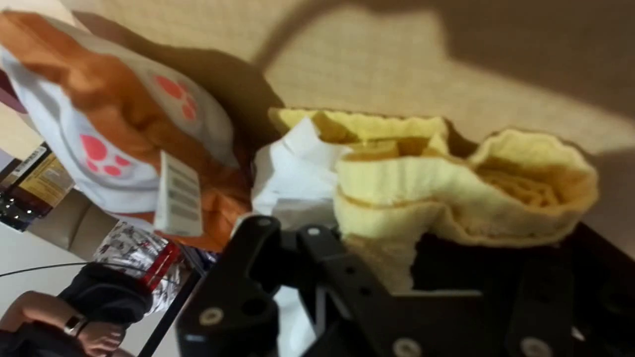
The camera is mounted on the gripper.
1. Check whether the distance from the camera to the spot at (392, 296) exceeds 50 millimetres. Yes or no?
yes
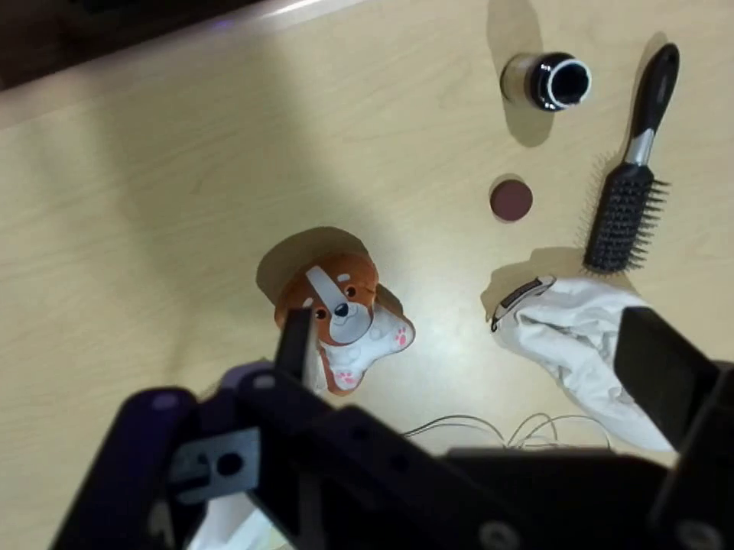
2. Check whether the distance from the camera to the white cloth at (232, 522) exceeds 300 millimetres. Yes or no?
yes
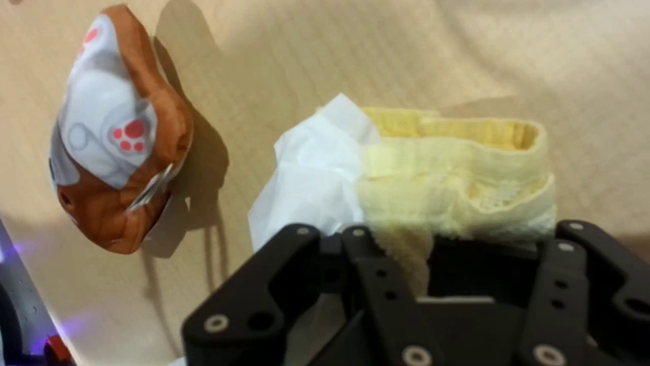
3. Check whether the distance from the camera to the white towel at (314, 168) exceeds 300 millimetres. Yes or no?
no
